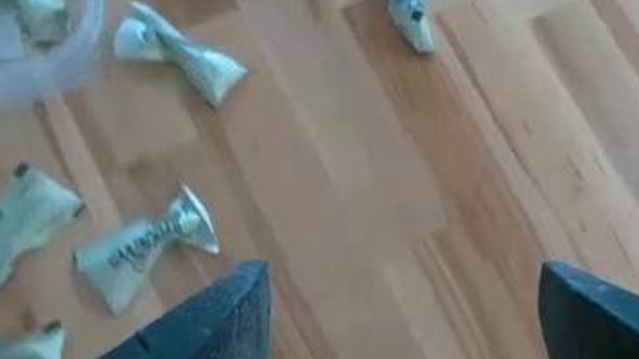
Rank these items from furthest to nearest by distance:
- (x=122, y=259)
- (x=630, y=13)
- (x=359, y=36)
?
1. (x=630, y=13)
2. (x=359, y=36)
3. (x=122, y=259)

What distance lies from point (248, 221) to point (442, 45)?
13.2cm

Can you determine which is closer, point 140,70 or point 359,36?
point 140,70

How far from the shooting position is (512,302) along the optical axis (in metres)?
0.263

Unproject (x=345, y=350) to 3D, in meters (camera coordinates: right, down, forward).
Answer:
(0.011, 0.073, 0.247)

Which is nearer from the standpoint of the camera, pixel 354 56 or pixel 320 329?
pixel 320 329

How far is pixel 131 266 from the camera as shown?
24.2 centimetres

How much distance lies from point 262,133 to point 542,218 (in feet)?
0.459

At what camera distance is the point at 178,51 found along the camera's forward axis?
260 millimetres

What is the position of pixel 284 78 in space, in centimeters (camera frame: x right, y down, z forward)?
(-1.6, -4.7, 27.4)

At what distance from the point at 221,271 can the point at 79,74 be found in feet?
0.351

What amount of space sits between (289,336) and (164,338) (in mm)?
177

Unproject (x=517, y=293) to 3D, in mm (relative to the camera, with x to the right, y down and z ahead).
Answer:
(92, 53, 264)

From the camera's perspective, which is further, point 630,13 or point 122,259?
point 630,13

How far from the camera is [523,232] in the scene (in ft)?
0.893

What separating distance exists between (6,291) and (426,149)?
188mm

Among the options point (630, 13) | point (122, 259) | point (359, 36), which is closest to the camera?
point (122, 259)

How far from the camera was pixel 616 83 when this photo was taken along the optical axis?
0.988 ft

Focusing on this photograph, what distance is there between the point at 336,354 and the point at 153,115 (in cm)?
13.1

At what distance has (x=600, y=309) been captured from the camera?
8.1 centimetres

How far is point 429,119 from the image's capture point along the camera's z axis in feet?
0.919

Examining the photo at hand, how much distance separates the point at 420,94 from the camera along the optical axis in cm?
28.3

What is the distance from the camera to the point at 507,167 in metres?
0.280
